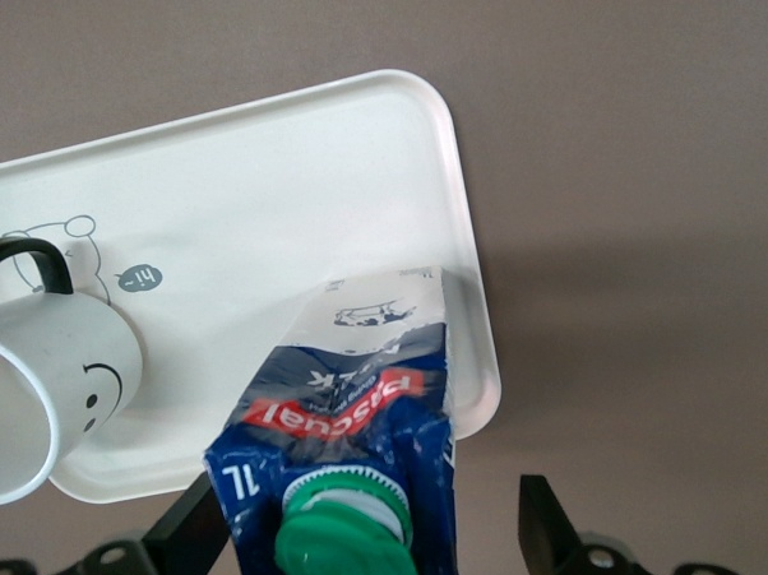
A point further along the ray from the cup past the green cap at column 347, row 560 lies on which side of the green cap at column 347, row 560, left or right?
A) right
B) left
A)
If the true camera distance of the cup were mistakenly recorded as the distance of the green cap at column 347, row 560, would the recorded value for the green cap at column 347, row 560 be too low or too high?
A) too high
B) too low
A)
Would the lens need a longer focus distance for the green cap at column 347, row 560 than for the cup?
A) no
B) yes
A)
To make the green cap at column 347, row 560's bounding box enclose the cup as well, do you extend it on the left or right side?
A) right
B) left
B)
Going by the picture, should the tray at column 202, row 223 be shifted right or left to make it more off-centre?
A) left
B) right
A)
